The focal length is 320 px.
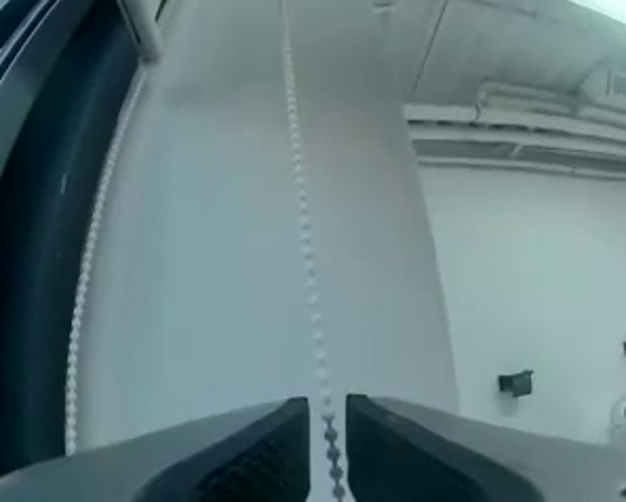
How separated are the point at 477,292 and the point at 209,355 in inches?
74.07

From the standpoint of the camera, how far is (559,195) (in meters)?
1.98

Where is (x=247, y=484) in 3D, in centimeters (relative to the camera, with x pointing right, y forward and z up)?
(-1.6, 6.8, -5.7)

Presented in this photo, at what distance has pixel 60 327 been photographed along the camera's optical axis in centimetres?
15.8

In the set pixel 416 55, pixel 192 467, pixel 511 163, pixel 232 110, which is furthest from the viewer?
pixel 511 163

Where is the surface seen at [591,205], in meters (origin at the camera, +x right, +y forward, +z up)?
(2.129, 1.952, 0.344)

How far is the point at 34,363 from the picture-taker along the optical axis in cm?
13.9

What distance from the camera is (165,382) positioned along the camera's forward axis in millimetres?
162

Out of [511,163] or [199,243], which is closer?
[199,243]

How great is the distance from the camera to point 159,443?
71 mm

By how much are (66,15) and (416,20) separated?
1764 mm

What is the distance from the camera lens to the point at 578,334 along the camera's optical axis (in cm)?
162.4

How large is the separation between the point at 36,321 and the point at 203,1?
342 millimetres

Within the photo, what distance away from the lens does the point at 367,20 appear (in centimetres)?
27.1

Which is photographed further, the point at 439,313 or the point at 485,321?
the point at 485,321

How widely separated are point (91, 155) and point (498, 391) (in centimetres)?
197.5

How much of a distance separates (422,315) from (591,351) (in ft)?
7.50

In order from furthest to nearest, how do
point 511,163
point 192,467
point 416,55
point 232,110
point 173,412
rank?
point 511,163 → point 416,55 → point 232,110 → point 173,412 → point 192,467

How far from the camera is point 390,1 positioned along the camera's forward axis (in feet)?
4.31

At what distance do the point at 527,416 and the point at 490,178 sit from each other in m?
1.55

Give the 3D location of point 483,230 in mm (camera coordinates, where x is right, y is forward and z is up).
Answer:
(1088, 1876, 127)

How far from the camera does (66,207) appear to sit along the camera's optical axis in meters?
0.17

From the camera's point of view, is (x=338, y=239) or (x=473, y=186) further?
(x=473, y=186)
